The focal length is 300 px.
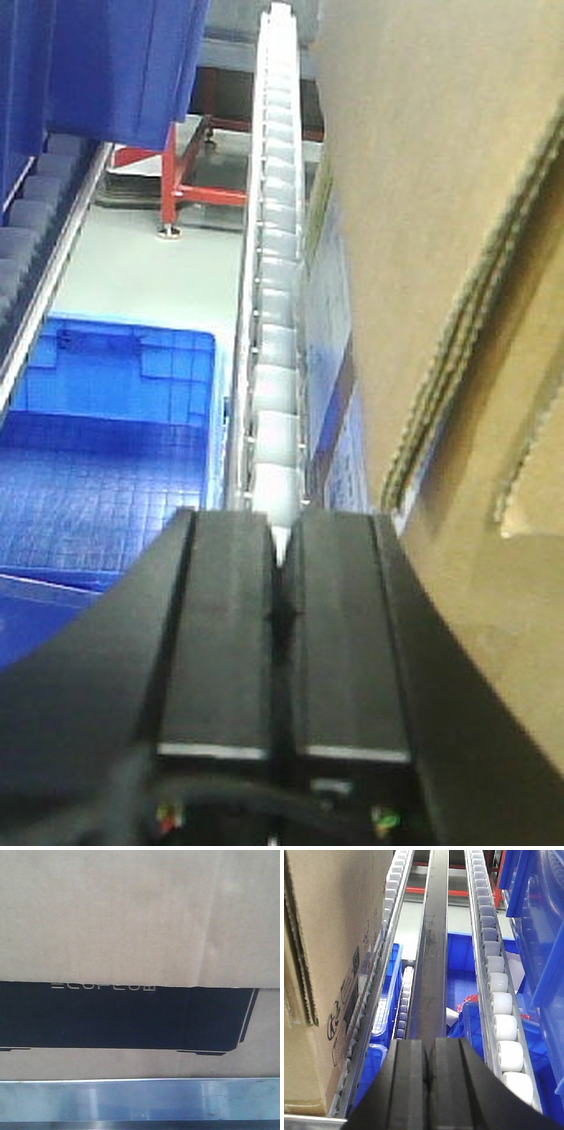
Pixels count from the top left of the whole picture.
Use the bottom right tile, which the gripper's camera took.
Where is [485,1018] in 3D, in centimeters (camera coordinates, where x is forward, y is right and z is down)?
(35.5, 7.2, 3.3)

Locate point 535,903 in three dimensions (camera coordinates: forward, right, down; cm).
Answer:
(36.8, 13.7, -10.7)

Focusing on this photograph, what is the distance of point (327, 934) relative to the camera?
187mm

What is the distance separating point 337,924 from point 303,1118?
0.491 feet

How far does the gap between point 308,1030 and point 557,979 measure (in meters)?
0.23

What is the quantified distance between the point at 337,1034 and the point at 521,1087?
6.76 inches

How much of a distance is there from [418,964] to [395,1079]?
12.10 inches

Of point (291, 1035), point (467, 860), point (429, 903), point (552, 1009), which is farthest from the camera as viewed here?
point (467, 860)

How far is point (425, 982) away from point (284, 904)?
24.2 centimetres

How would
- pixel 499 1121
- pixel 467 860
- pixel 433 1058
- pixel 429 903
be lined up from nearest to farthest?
1. pixel 499 1121
2. pixel 433 1058
3. pixel 429 903
4. pixel 467 860

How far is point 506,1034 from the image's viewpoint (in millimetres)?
337

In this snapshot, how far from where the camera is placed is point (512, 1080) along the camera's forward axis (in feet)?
0.94

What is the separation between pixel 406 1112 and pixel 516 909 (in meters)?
0.43

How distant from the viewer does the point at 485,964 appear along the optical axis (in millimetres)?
418

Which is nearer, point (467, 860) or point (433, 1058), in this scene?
point (433, 1058)

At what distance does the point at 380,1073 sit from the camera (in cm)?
9.1

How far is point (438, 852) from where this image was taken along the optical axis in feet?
2.44

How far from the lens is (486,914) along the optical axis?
0.50m

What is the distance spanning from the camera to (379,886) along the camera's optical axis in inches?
14.49

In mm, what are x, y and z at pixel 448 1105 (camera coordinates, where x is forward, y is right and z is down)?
(77, 6, 29)

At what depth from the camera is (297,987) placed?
0.16m

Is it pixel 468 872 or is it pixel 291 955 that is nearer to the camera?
pixel 291 955

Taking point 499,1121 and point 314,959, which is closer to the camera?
point 499,1121
